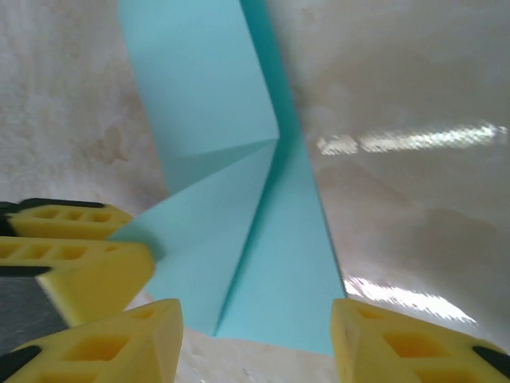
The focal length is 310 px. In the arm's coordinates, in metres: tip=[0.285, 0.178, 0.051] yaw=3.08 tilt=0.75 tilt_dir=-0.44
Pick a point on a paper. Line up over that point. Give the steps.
Paper: pixel (201, 107)
Going straight down, the gripper lands at: (325, 268)
Gap right in the image ≈ -0.070 m
Gap up in the image ≈ 0.065 m
Image right, in the arm's axes = (cos(yaw), sin(yaw)) = (cos(3.08), sin(3.08)) = (-0.998, 0.062)
Image up, in the arm's axes = (-sin(yaw), cos(yaw)) = (-0.062, -0.998)
Move = gap right * image right + gap up * image up = -0.070 * (-0.998, 0.062) + 0.065 * (-0.062, -0.998) = (0.066, -0.069) m
Goal = tip + move = (0.285, 0.178) + (0.066, -0.069) = (0.351, 0.109) m
Distance to move = sqrt(0.066^2 + (-0.069)^2) = 0.095 m
Lined up before moving (within 0.02 m)? 0.095 >= 0.02, so no
